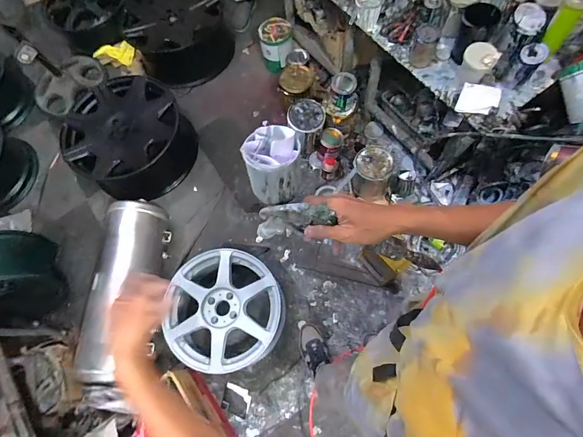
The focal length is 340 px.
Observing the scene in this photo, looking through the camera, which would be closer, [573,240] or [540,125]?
[573,240]

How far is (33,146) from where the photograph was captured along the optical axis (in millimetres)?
2060

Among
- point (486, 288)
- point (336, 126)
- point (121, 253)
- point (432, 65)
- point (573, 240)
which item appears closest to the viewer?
point (573, 240)

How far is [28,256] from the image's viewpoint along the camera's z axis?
1.36 meters

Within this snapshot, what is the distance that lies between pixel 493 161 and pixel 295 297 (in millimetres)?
1007

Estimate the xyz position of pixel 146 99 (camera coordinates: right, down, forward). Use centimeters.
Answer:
(-71.0, -58.4, 167.3)

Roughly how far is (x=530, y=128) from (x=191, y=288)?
1395 mm

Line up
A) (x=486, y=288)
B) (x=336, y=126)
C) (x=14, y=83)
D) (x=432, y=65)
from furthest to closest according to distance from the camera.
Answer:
(x=14, y=83)
(x=336, y=126)
(x=432, y=65)
(x=486, y=288)

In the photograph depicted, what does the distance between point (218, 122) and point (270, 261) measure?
780 millimetres

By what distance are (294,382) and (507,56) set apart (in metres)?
1.38

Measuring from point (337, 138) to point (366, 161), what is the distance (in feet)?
0.89

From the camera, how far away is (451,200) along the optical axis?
1504mm

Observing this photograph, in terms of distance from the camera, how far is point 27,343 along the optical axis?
4.966 feet

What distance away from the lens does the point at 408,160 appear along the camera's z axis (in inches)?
67.62

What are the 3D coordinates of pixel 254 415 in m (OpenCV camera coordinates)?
(-0.144, 0.777, 1.350)

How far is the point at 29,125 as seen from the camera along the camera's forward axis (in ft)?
6.64

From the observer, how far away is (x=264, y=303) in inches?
54.50

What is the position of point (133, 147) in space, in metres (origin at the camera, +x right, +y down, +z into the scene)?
(-0.761, -0.342, 1.644)

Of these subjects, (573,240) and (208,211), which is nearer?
(573,240)

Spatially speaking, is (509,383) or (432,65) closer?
(509,383)

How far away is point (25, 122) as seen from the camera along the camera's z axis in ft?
6.56

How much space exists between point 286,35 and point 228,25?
1.422 ft

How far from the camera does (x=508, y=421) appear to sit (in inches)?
7.93
